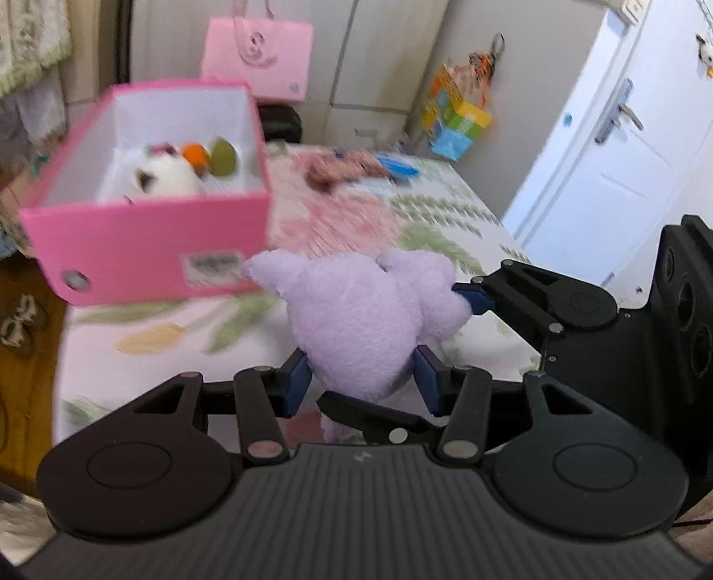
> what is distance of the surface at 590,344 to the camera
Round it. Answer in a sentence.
In this image, the depth of the surface at 590,344 is roughly 13 cm.
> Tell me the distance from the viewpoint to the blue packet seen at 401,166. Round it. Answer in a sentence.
In camera coordinates, the blue packet seen at 401,166 has a depth of 47 cm.
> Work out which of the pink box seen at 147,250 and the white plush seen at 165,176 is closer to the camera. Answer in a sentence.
Comparing the pink box seen at 147,250 and the white plush seen at 165,176, the smaller distance from the camera belongs to the pink box.
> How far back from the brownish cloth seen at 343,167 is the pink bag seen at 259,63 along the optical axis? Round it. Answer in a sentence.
Seen from the camera, the pink bag seen at 259,63 lies further off than the brownish cloth seen at 343,167 by about 37 cm.
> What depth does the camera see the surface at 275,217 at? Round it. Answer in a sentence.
Measured from the camera, the surface at 275,217 is 37 cm away.
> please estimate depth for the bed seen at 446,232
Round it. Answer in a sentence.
In this image, the depth of the bed seen at 446,232 is roughly 44 cm.
